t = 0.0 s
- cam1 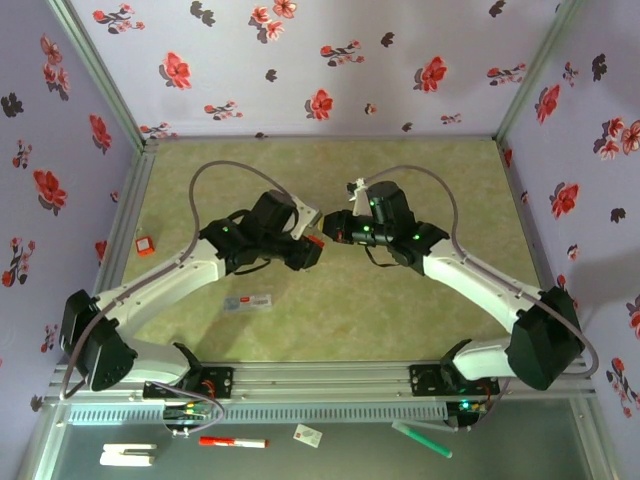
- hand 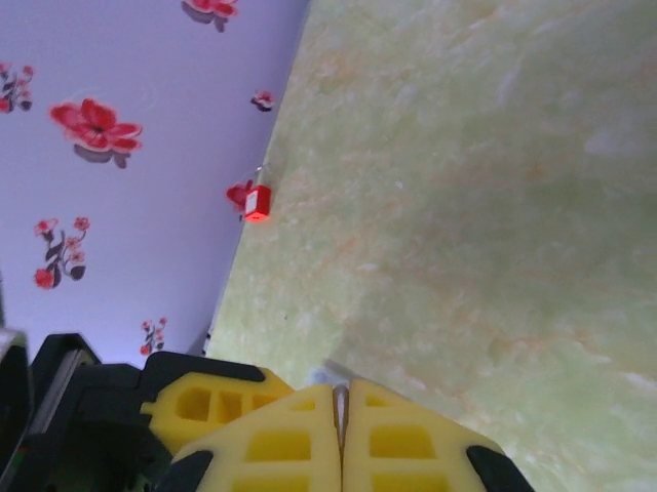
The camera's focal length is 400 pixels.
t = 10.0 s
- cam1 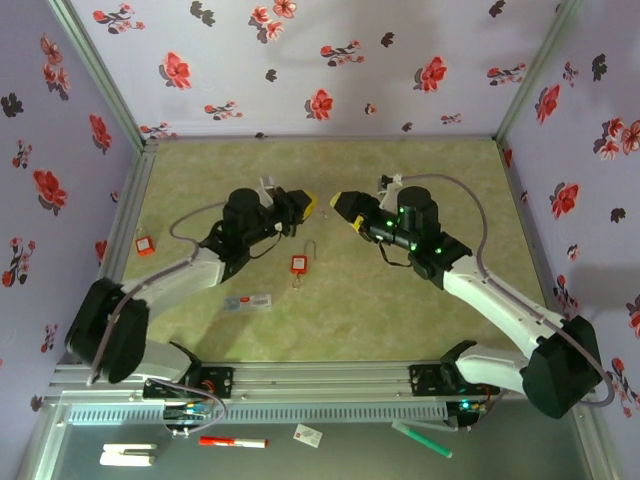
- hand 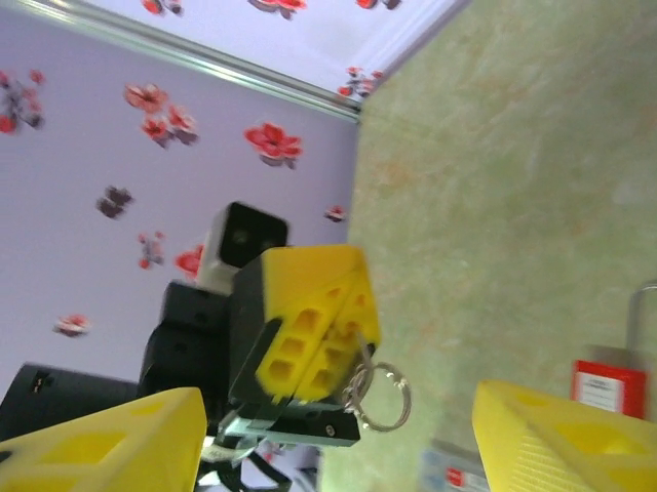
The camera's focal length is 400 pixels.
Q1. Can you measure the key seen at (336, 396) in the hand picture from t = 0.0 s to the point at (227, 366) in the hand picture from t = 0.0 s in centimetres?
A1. 6.7 cm.

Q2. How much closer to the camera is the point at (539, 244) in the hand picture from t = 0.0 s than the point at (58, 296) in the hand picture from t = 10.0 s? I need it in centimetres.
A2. 35.0 cm.

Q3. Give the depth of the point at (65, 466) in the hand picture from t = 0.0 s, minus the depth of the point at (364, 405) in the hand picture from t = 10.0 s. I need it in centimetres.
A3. -46.0 cm.

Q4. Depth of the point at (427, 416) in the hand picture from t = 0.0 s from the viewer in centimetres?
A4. 7.3 cm.

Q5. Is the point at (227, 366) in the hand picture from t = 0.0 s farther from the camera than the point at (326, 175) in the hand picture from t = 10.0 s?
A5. No.

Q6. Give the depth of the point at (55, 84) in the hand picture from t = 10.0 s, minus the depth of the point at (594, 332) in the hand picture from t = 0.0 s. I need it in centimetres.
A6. 41.4 cm.

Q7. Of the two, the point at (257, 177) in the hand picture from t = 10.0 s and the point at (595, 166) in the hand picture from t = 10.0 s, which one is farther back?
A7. The point at (257, 177) in the hand picture from t = 10.0 s.

